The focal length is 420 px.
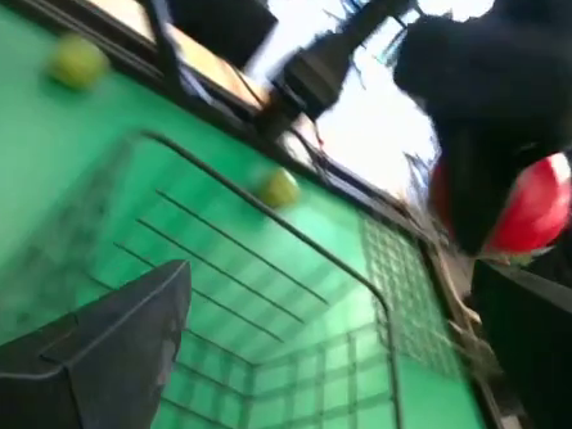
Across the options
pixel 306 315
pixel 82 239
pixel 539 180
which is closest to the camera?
pixel 539 180

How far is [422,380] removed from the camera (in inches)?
20.63

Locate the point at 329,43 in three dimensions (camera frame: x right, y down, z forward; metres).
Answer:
(0.049, -0.193, 0.467)

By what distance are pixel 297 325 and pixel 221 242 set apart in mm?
116

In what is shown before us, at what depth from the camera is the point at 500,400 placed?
58.3 centimetres

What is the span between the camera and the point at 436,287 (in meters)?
0.710

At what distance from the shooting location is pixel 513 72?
0.384 ft

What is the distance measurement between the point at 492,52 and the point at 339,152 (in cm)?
61.7

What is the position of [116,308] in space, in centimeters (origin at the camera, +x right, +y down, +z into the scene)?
(-3.1, 1.7, 7.7)

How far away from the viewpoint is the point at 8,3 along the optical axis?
0.422 meters

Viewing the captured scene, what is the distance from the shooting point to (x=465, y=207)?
18.5 cm

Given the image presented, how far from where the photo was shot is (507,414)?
22.64 inches

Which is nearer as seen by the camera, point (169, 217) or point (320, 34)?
point (169, 217)

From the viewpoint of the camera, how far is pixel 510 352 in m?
0.090

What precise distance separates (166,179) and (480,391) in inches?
20.39

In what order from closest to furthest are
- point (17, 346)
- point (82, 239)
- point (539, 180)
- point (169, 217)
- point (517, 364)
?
1. point (17, 346)
2. point (517, 364)
3. point (539, 180)
4. point (82, 239)
5. point (169, 217)

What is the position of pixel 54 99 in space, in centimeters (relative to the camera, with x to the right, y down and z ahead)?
(-21.3, -10.6, 39.2)

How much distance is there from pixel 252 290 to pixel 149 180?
14.5 cm

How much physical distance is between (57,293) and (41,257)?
0.029 metres

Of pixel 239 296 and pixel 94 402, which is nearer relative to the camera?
pixel 94 402

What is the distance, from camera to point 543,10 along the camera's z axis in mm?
160

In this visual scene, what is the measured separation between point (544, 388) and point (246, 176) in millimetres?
467

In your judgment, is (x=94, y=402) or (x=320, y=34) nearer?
(x=94, y=402)
